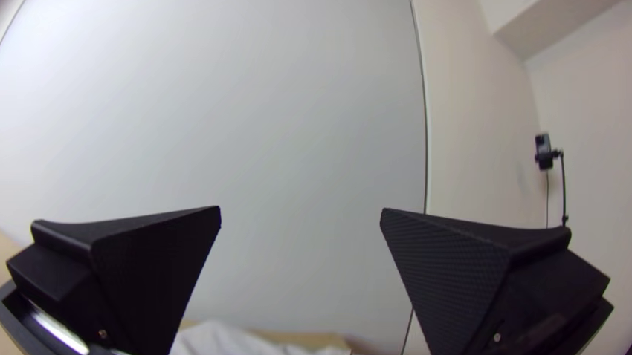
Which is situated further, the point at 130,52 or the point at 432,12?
the point at 432,12

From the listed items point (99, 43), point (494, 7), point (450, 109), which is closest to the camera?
point (99, 43)

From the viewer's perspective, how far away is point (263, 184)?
57.0 cm

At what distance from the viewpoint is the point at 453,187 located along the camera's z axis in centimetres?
73.4

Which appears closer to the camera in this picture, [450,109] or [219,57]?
[219,57]

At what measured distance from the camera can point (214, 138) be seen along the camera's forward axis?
546 millimetres

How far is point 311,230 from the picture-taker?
0.593m

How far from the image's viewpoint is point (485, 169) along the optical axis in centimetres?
80.1

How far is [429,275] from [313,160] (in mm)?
543

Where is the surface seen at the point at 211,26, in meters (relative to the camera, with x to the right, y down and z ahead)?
(-0.281, -0.404, 0.559)

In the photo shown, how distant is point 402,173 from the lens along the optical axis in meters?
0.680

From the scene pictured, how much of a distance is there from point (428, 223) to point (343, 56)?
0.689 m

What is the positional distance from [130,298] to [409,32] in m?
0.975

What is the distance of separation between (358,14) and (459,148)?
56.0 cm

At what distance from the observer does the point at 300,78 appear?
24.33 inches

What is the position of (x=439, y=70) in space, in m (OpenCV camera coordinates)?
(0.446, -0.369, 0.776)

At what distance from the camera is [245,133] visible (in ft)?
1.862

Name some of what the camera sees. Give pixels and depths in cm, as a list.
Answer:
- shirt (224, 344): 34.9 cm
